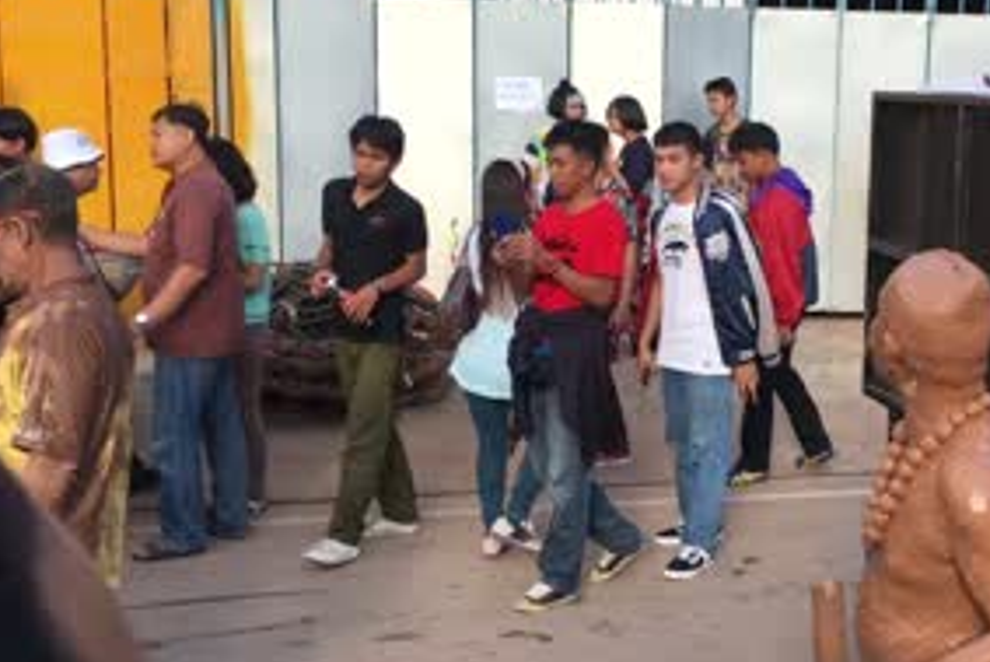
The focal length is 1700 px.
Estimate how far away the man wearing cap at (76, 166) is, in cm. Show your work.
Edge pixels: (43, 135), (98, 184)
True span ≈ 28.3 cm
Span in pixels = √((98 − 43)² + (184 − 135)²) = 74 px
Depth = focal length × true span ÷ span in pixels = 1700 × 28.3 ÷ 74 = 650.1 cm
